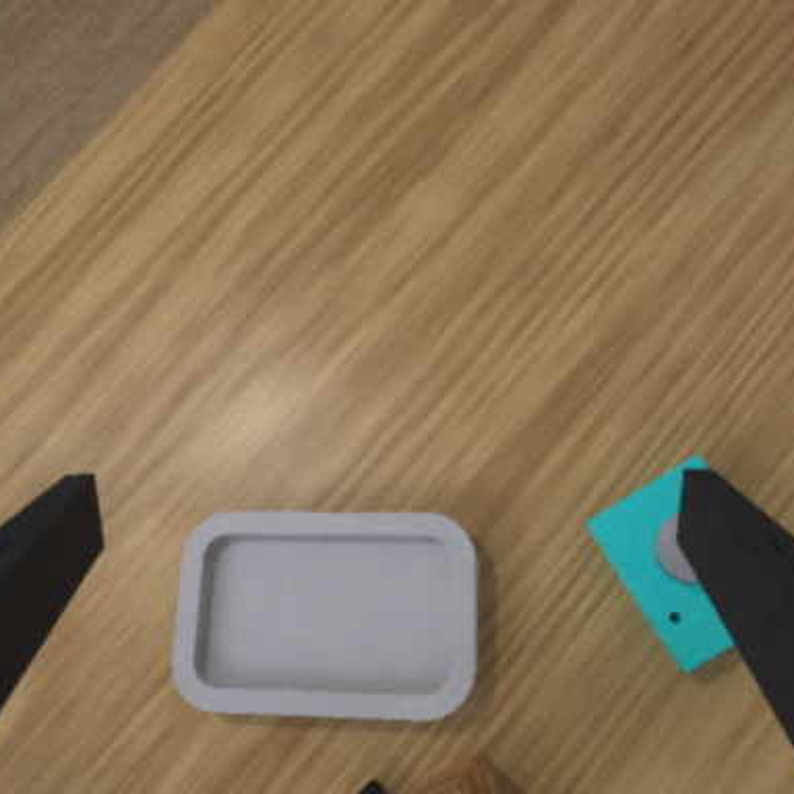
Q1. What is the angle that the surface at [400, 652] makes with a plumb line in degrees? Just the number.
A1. 90

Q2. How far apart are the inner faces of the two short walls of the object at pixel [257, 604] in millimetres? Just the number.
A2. 101

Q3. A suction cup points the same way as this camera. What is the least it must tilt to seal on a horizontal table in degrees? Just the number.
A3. 19

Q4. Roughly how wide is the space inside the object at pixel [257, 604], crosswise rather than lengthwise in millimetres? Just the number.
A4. 60

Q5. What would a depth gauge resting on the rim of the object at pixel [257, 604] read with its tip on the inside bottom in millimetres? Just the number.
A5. 8

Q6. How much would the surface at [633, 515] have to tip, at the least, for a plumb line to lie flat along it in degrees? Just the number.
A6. 90

